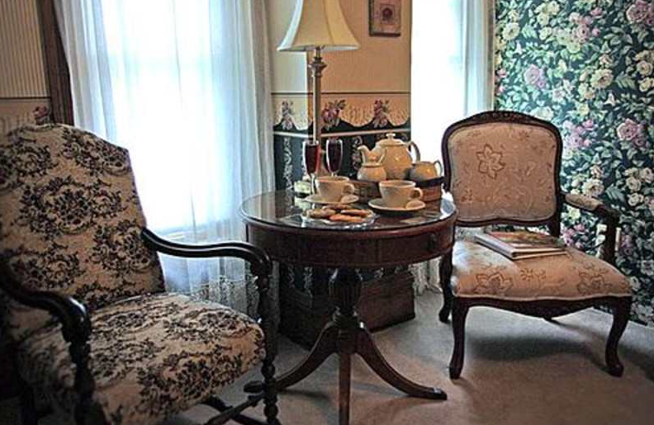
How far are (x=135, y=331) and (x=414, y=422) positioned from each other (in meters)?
1.03

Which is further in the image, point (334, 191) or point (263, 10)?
point (263, 10)

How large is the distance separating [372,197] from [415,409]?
80cm

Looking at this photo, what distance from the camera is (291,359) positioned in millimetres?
2538

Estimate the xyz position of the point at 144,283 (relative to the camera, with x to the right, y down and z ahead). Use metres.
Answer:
(-0.62, 0.24, 1.96)

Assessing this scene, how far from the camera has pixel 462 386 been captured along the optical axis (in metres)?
2.29

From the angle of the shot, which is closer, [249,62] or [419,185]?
[419,185]

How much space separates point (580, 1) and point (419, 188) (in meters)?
1.55

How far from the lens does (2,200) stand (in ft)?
5.63

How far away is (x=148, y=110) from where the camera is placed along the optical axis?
2.32 m

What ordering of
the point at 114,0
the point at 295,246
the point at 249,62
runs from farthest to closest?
the point at 249,62
the point at 114,0
the point at 295,246

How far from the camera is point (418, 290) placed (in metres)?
3.30

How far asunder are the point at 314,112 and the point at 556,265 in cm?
117

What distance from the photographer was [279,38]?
8.64ft

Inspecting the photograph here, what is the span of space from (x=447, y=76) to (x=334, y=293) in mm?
1652

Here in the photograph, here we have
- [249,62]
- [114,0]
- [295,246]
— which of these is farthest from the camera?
[249,62]

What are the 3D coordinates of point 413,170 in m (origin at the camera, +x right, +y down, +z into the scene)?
(0.33, -0.16, 2.21)

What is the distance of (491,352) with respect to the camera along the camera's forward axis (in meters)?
2.59

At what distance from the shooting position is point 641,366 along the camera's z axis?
95.6 inches

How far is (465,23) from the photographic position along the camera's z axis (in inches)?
126

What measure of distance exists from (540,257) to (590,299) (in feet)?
0.81

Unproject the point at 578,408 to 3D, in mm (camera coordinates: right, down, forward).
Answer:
(929, 723, 2132)

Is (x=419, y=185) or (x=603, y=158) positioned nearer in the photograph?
(x=419, y=185)
